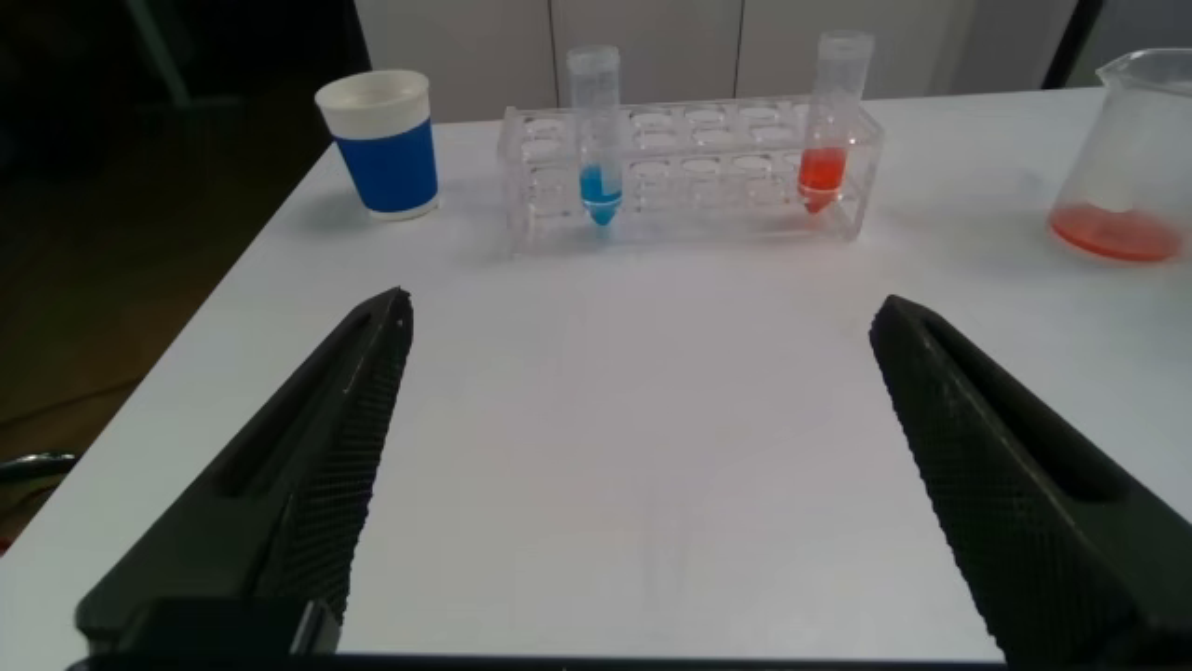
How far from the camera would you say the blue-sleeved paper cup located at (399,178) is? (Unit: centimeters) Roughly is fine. Maybe 44 centimeters.
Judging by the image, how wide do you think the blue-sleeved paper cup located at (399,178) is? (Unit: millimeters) Somewhere near 65 millimeters.
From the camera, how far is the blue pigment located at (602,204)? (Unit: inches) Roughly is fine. 16 inches.
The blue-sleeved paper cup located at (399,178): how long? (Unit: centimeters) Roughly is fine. around 11 centimeters
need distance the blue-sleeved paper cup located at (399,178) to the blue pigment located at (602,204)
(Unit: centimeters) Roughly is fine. Around 15 centimeters.
